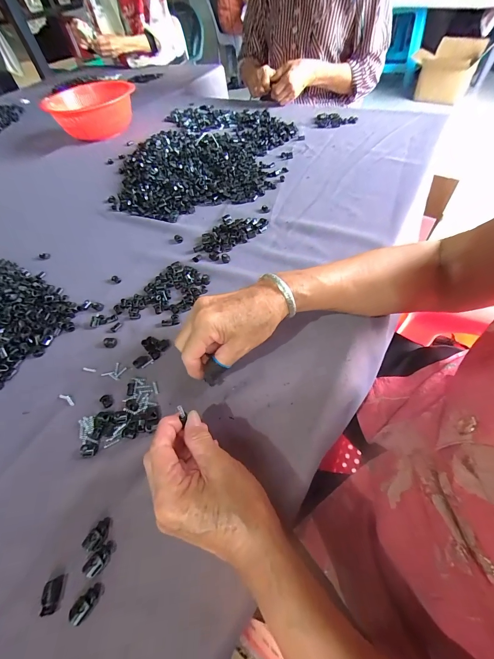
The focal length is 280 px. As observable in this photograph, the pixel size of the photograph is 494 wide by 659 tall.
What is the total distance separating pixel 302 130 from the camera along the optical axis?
0.703 meters

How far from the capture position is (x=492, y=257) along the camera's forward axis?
28.0cm

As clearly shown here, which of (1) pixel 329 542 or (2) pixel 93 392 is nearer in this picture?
(1) pixel 329 542

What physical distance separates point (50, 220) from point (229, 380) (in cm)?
48.6

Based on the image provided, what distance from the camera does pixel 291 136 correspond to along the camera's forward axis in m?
0.685

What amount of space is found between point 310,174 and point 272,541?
60.2cm

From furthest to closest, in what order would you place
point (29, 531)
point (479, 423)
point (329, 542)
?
point (329, 542) > point (29, 531) > point (479, 423)

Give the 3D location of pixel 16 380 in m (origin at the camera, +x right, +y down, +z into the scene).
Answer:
(-0.282, 0.062, 0.345)

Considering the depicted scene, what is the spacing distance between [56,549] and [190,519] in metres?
0.149

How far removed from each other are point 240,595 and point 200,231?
0.477 m

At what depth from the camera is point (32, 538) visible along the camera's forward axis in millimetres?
251

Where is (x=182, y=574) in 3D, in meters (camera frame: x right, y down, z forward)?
(-0.050, 0.193, 0.221)

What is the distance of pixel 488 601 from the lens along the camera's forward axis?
20.8 cm

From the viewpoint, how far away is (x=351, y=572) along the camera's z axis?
0.273 m

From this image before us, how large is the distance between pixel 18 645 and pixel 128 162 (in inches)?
30.67

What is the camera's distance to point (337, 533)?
0.298m

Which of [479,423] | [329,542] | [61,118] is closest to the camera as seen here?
[479,423]

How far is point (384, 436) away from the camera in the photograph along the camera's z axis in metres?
0.308

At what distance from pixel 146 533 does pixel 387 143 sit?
2.635 feet

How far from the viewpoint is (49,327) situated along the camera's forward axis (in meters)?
0.383

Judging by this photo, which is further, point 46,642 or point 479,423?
point 46,642

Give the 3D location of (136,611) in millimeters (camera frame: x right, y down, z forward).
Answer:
(-82, 210, 209)
